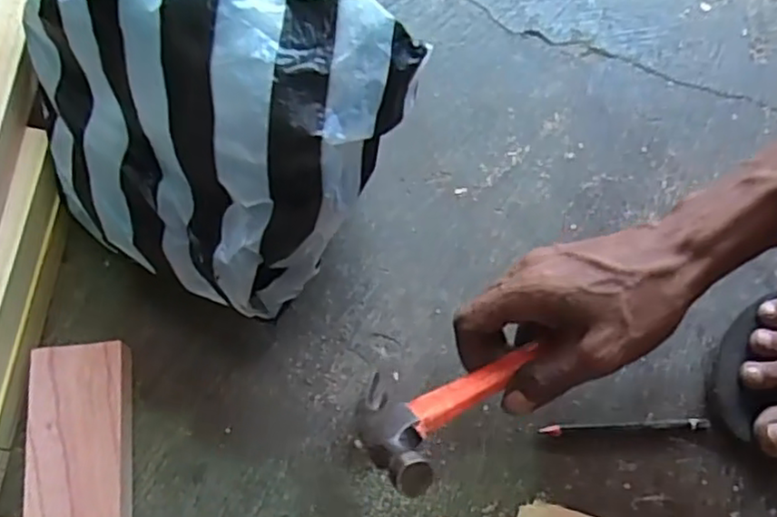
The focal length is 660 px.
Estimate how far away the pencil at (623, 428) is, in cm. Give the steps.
Edge pixels: (537, 431), (710, 424)
Physical size across the view ≈ 11.9 cm
Size in the image = √((710 − 537)² + (431 − 424)²) = 173 px
Depth = focal length × physical size / size in the image = 660 × 11.9 / 173 = 45.4 cm
